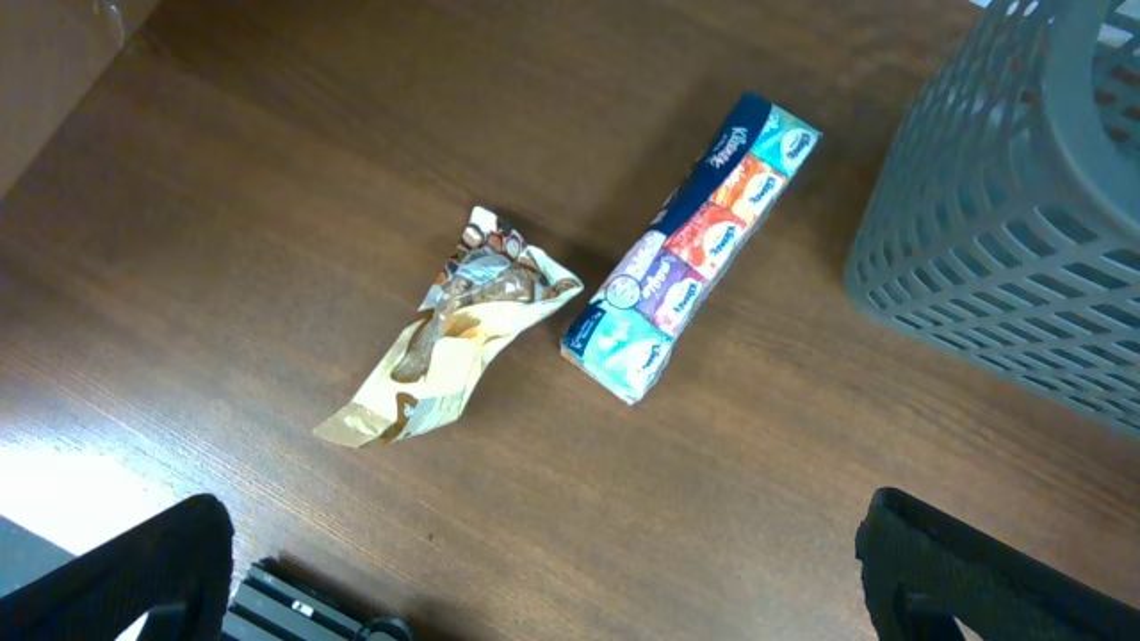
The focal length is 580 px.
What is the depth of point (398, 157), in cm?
51.0
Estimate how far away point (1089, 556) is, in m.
0.457
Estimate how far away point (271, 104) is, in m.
0.516
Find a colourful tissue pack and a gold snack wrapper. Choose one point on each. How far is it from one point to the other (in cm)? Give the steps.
Colourful tissue pack: pixel (627, 328), depth ≈ 42.0 cm
Gold snack wrapper: pixel (501, 287), depth ≈ 43.2 cm
Difference across the image ≈ 9.8 cm
Depth difference = 43.2 − 42.0 = 1.2 cm
Straight-line distance = √(difference across the image² + depth difference²) = √(9.8² + 1.2²) = 9.9 cm
